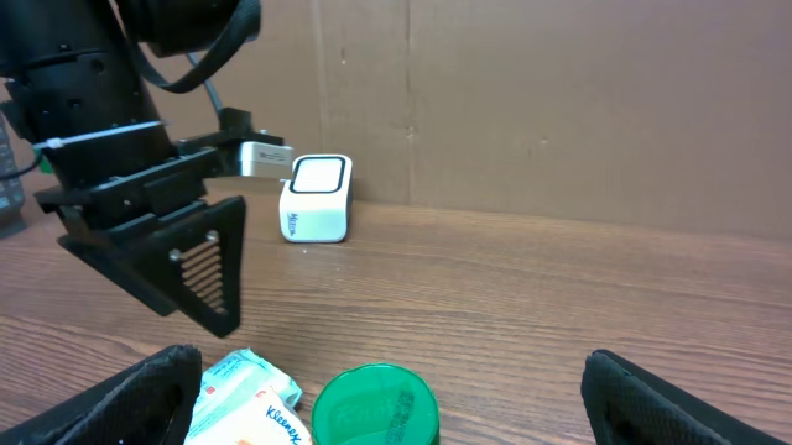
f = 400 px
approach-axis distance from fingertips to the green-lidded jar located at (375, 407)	0.08 m.
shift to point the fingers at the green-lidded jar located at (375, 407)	Left: 0.01 m, down: 0.10 m.
